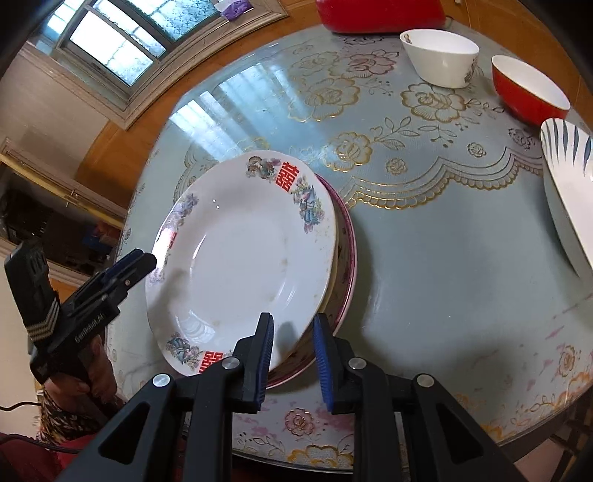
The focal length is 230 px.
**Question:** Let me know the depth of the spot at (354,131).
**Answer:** 21.8 cm.

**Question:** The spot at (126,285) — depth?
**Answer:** 16.1 cm.

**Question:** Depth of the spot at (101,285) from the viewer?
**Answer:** 17.0 cm.

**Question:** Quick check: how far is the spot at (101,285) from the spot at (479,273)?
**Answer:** 33.5 cm.

